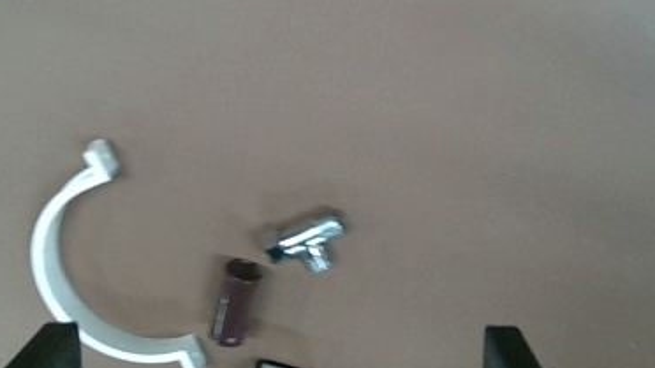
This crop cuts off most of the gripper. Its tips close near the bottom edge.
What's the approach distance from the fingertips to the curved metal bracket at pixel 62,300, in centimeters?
It's 35.9 cm.
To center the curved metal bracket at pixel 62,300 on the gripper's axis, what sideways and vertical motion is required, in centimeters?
Aligning the claw with the curved metal bracket at pixel 62,300 in the end effector's frame takes 19.6 cm left and 12.2 cm down.
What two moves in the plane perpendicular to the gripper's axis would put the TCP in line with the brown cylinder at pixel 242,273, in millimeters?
The sideways and vertical offset from the gripper's axis to the brown cylinder at pixel 242,273 is 52 mm left and 94 mm down.
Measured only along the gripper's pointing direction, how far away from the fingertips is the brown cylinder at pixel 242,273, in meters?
0.341 m along the approach axis.
